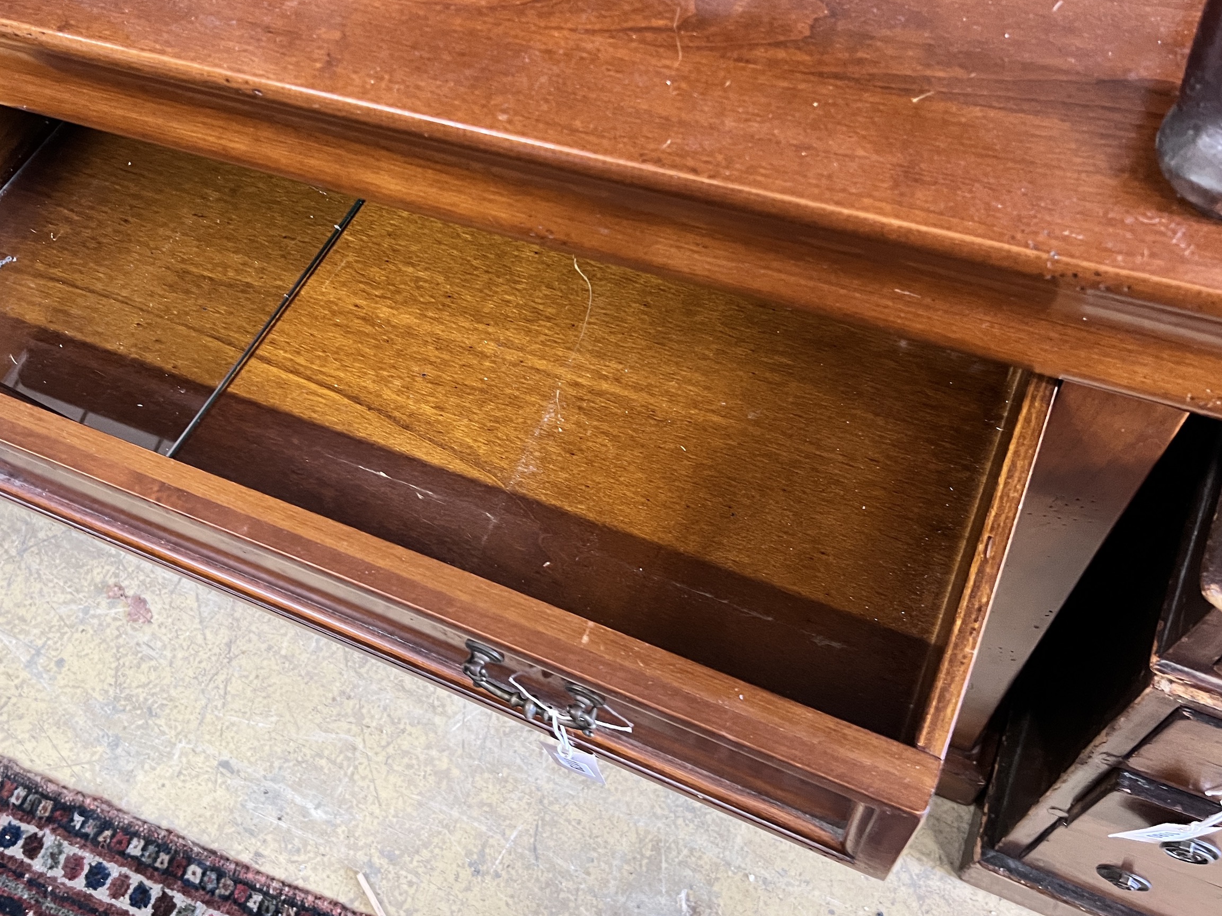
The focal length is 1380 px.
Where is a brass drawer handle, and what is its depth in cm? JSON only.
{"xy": [533, 704], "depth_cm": 103.7}
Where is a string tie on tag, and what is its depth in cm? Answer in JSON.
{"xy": [1201, 826], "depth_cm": 97.9}
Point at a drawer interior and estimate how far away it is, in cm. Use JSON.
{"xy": [496, 411], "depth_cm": 116.2}
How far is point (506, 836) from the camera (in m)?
1.39
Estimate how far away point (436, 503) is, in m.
1.12
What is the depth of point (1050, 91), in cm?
77.7
